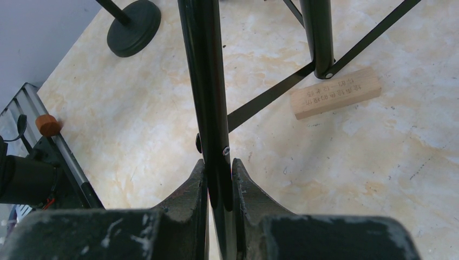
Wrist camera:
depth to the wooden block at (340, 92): 210 mm
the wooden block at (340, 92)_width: 27 mm
